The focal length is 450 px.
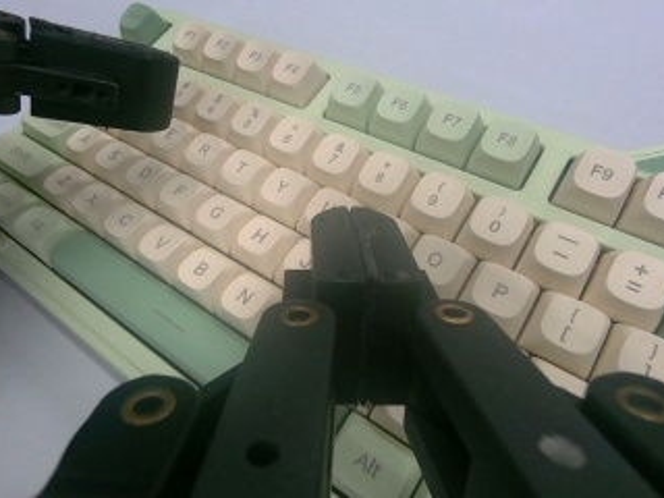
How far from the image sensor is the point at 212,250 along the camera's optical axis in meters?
0.15

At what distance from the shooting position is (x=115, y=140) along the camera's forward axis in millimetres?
179

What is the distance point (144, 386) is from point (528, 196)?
0.12m

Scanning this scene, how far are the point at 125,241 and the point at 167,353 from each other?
44mm

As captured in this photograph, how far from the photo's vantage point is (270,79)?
178 mm

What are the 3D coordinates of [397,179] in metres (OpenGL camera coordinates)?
(0.020, 0.022, -0.143)

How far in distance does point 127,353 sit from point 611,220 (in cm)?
15.0

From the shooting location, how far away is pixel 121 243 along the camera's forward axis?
0.15 meters

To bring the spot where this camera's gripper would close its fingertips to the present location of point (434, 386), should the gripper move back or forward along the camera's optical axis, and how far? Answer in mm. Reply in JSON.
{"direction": "back", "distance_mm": 48}

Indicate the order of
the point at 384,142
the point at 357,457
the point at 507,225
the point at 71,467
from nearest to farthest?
the point at 71,467, the point at 357,457, the point at 507,225, the point at 384,142

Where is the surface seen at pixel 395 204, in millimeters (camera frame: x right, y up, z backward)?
(20, 14, -144)

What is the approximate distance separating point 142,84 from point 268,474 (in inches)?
4.81

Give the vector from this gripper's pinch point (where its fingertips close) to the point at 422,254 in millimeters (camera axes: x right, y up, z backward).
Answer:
(21, 5, -20)

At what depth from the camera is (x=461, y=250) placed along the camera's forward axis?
5.18 inches

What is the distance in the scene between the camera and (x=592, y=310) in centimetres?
11.8

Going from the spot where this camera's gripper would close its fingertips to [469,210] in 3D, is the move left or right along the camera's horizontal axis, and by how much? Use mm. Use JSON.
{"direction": "right", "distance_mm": 37}

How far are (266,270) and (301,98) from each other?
0.07 m

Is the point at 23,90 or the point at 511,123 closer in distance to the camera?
the point at 23,90

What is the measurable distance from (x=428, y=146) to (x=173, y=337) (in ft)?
0.34

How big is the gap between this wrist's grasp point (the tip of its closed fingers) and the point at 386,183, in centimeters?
4.3

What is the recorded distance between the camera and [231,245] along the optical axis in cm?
14.7

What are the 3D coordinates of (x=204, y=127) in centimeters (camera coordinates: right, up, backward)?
(-5.0, 4.8, -17.6)

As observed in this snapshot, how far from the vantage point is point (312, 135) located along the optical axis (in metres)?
0.16

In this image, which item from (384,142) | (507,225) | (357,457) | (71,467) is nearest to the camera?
(71,467)

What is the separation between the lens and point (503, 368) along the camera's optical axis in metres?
0.06

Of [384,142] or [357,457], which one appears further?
[384,142]

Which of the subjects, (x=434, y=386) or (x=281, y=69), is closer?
(x=434, y=386)
